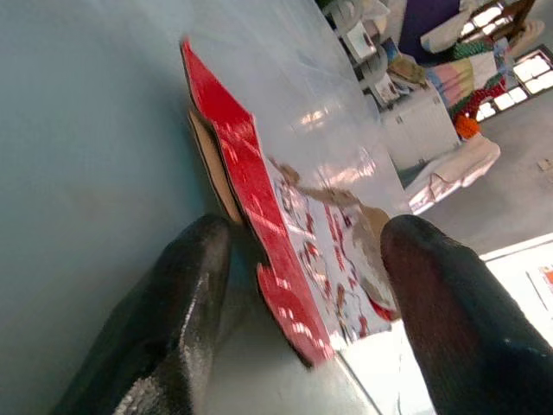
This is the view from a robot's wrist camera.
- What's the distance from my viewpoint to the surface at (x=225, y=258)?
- It's 8.9 centimetres away.
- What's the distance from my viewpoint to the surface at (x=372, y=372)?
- It's 17.4 centimetres away.
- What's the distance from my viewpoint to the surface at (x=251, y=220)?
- It's 11.0 centimetres away.
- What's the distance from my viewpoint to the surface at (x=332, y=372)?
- It's 14.0 centimetres away.
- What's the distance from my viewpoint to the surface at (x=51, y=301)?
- It's 6.6 centimetres away.
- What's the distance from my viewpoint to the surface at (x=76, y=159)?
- It's 8.3 centimetres away.
